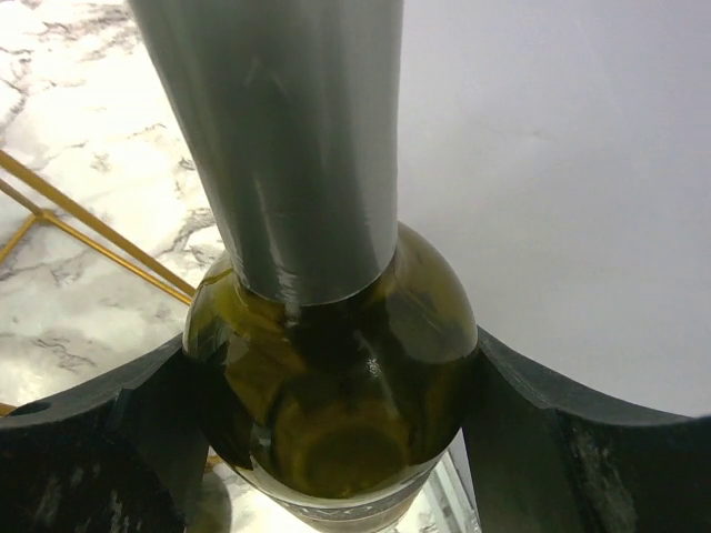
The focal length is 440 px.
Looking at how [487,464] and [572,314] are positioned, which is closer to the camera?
[487,464]

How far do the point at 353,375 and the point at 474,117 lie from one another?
0.190m

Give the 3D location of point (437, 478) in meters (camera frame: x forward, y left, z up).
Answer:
(0.371, -0.067, -0.178)

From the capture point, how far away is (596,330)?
214 mm

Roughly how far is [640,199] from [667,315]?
0.051m

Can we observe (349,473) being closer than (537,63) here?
Yes

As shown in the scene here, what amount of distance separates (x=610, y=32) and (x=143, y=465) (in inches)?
7.87

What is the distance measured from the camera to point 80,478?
0.067 meters

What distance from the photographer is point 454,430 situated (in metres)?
0.109

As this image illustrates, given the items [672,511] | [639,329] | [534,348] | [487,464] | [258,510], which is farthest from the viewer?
[258,510]

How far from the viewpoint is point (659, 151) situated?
0.159 metres

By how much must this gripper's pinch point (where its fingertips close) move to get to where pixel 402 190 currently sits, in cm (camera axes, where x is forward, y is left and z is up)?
(17.8, -3.9, 7.9)

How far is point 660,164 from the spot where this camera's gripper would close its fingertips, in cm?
13.3

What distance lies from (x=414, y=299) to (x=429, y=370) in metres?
0.016

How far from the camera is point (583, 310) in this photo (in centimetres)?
21.7

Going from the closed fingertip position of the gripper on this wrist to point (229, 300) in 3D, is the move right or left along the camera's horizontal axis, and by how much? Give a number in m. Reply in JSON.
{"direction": "left", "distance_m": 0.023}

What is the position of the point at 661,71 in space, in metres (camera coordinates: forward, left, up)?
(0.149, -0.105, 0.069)

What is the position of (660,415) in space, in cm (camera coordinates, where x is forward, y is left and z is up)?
(6.6, -4.6, -2.2)

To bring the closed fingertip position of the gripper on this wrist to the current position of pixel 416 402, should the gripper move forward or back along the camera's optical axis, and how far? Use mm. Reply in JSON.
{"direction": "back", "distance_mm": 54}

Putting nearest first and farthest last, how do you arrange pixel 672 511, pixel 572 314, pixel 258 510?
1. pixel 672 511
2. pixel 572 314
3. pixel 258 510

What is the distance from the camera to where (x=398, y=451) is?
0.315ft

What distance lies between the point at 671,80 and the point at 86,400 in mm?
194

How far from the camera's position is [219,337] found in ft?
0.320

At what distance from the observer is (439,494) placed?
371 millimetres

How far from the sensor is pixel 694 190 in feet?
0.504

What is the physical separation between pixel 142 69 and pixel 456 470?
417 millimetres

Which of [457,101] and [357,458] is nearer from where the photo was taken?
[357,458]
